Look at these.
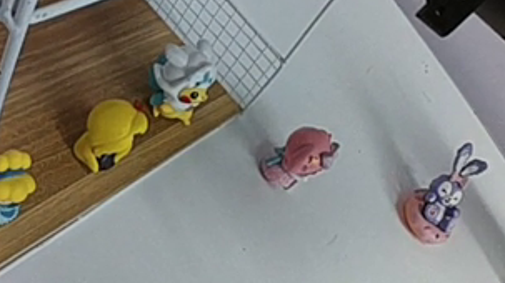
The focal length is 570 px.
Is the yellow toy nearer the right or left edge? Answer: Left
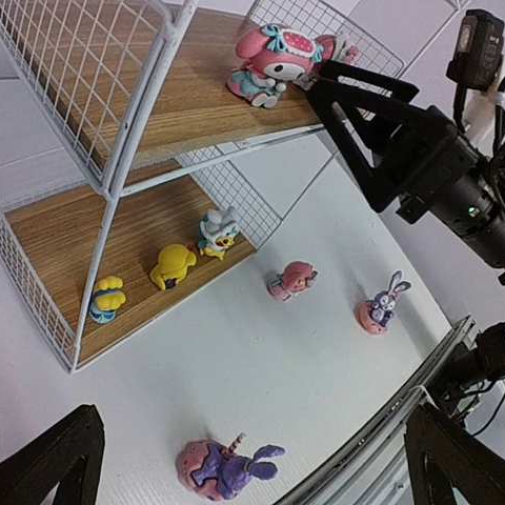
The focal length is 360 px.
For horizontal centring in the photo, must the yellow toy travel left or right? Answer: Right
